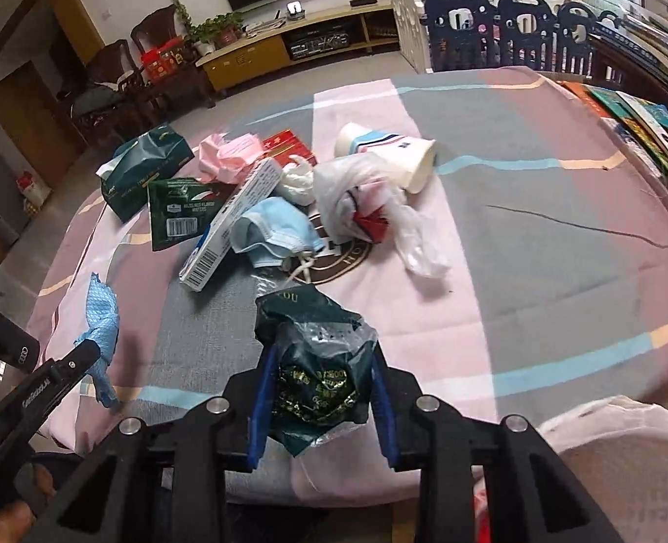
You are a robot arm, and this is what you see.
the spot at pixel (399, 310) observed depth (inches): 8
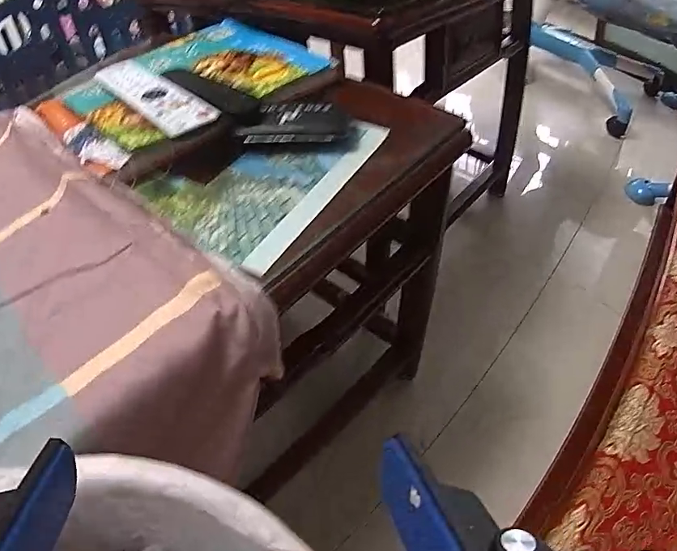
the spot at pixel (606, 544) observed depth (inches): 11
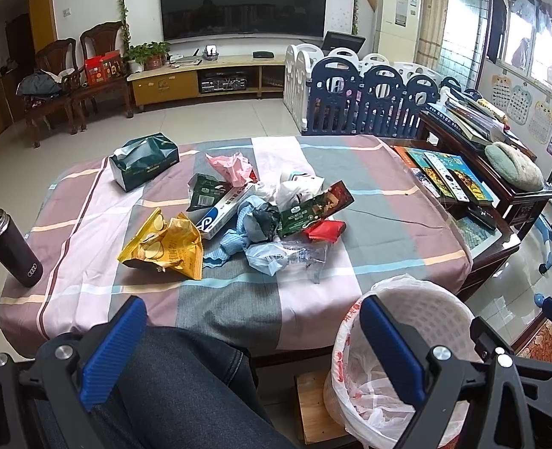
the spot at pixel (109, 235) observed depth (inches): 17
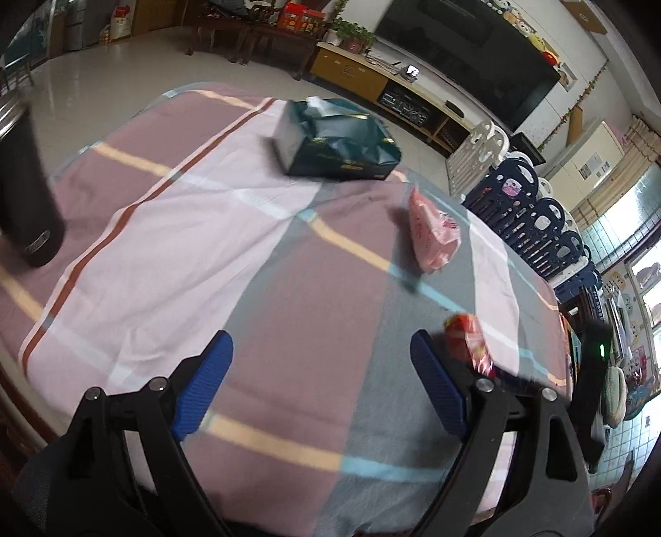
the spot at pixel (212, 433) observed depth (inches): 5
